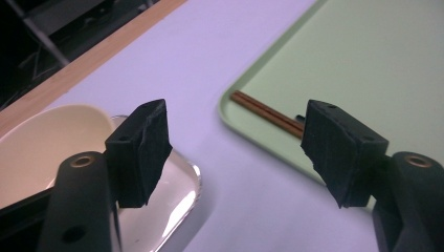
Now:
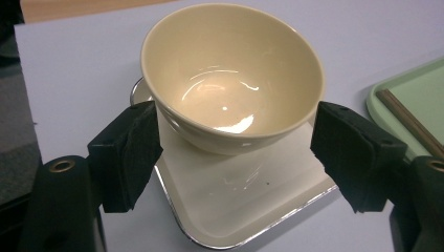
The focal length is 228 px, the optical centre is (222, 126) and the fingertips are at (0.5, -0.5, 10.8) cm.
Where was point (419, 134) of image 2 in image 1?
[271, 119]
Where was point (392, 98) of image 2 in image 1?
[242, 96]
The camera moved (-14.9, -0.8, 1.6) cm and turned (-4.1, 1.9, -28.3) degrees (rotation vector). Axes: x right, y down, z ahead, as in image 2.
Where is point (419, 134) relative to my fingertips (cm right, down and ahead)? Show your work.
In image 1: (271, 119)
Lens distortion: small
Without the rotation = (271, 119) rotated by (4.1, -1.9, 28.3) degrees = (265, 126)
Disparity in x = 265 − 419 = -154 px
Pixels from centre = 265 − 222 = 43 px
Depth = (focal length × move right − pixels from centre × move ahead) / disparity = (228 × (-14.9) − 43 × 1.6) / (-154) = (-3397.2 − 68.8) / (-154) = -3466 / (-154) = 22.5 cm
Right of the camera ≈ 19.7 cm
Down from the camera ≈ 0.9 cm
Offset = (right, down, depth) − fingertips = (19.7, 0.9, 22.5) − (0.5, -0.5, 10.8) = (19.2, 1.4, 11.7) cm
Between the fingers? no
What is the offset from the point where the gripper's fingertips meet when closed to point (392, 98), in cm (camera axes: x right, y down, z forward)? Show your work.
In image 1: (242, 96)
Lens distortion: small
Without the rotation = (242, 96) rotated by (4.1, -1.9, 28.3) degrees = (251, 91)
Disparity in x = 251 − 392 = -141 px
Pixels from centre = 251 − 222 = 29 px
Depth = (focal length × move right − pixels from centre × move ahead) / disparity = (228 × (-14.9) − 29 × 1.6) / (-141) = (-3397.2 − 46.4) / (-141) = -3443.6 / (-141) = 24.4 cm
Right of the camera ≈ 18.4 cm
Down from the camera ≈ -3.0 cm
Offset = (right, down, depth) − fingertips = (18.4, -3.0, 24.4) − (0.5, -0.5, 10.8) = (17.9, -2.5, 13.6) cm
Between the fingers? no
